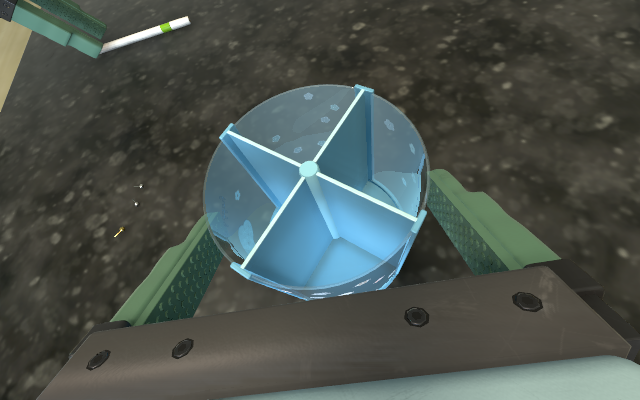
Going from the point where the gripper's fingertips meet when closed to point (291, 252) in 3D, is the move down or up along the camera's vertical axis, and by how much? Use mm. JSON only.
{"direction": "down", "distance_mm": 23}

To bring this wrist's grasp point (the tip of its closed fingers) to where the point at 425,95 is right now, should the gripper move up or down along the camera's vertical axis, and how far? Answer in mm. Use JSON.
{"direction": "up", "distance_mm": 98}

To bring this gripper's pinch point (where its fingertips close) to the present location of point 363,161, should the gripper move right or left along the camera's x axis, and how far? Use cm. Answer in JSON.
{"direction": "right", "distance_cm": 2.8}

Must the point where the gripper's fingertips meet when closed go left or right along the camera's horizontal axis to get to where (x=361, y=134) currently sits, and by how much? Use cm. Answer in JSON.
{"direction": "right", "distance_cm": 2.3}

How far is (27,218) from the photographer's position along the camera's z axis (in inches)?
10.80

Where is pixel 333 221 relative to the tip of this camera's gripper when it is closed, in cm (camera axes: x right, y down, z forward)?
(0.8, 0.9, 2.4)

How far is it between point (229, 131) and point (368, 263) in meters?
0.12

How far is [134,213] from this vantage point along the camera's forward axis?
0.833 feet

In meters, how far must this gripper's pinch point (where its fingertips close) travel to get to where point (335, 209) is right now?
0.008

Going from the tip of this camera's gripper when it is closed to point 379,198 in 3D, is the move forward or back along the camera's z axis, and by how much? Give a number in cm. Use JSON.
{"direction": "forward", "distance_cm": 6.2}

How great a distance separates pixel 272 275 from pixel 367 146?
3.89 inches

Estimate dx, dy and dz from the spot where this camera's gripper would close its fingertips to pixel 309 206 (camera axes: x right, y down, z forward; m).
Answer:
(-0.006, -0.001, -0.011)

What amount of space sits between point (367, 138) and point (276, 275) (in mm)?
96

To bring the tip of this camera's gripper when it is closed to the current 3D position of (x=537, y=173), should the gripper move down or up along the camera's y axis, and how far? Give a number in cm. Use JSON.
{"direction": "up", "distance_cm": 2.4}

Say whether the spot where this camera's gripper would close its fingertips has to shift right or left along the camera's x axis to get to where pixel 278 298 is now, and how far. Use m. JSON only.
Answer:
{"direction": "left", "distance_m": 0.031}

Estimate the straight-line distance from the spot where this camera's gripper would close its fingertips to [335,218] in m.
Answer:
0.02

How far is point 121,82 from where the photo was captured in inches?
13.24

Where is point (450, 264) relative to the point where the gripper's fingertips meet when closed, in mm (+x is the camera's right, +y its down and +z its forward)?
(88, 39, 37)

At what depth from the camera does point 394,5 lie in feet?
1.00

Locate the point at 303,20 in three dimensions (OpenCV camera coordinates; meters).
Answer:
(-0.019, -0.207, 0.323)
